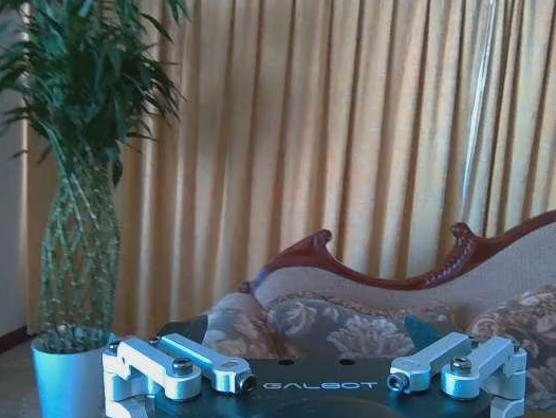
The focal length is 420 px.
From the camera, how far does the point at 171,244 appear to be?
2407mm

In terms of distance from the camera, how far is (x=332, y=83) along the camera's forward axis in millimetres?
2235

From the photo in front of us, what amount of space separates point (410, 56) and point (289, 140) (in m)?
0.761

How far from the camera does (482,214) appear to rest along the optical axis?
2158 mm

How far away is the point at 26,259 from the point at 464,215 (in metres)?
2.520

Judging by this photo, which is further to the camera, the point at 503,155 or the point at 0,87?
the point at 503,155

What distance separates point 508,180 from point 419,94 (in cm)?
65.4

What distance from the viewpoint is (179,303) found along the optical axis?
240.6 centimetres

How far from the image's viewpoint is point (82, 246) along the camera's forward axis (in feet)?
5.608

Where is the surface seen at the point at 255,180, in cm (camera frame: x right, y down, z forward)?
(-12.6, -15.8, 234.1)

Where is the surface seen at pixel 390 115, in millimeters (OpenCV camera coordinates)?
(594, -490, 2202)

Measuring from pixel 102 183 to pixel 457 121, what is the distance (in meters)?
1.745

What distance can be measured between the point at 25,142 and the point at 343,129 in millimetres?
1819

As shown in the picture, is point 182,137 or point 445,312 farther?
point 182,137

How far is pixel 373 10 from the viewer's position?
2.180 m

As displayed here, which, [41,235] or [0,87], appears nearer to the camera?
[0,87]

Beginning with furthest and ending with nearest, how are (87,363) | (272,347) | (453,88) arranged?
(453,88) > (87,363) > (272,347)

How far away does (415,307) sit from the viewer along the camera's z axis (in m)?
1.579

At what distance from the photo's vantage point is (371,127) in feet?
7.230

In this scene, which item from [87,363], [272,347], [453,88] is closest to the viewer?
[272,347]

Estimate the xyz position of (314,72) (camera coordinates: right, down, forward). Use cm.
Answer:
(19.5, -72.6, 224.5)

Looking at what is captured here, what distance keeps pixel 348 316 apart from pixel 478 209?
3.608ft

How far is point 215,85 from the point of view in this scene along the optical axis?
2322 mm
